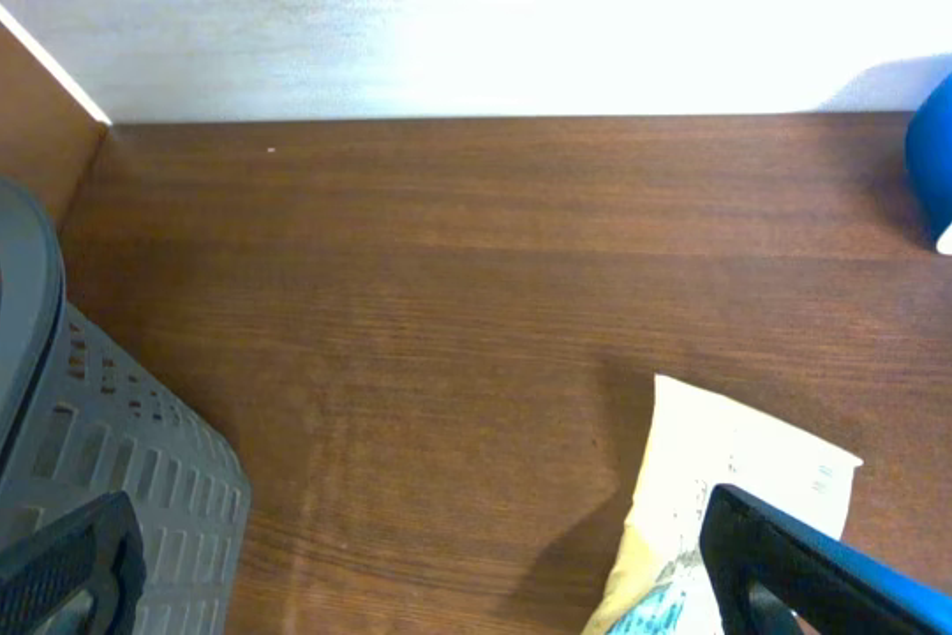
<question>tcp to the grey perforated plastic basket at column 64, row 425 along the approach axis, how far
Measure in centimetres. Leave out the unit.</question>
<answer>10.9</answer>
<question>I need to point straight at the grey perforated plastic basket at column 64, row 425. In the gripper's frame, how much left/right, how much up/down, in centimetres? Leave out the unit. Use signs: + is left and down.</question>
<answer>[14.0, 6.2]</answer>
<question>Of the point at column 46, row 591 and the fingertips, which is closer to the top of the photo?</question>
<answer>the fingertips</answer>
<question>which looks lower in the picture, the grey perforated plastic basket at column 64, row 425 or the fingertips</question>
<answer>the fingertips</answer>
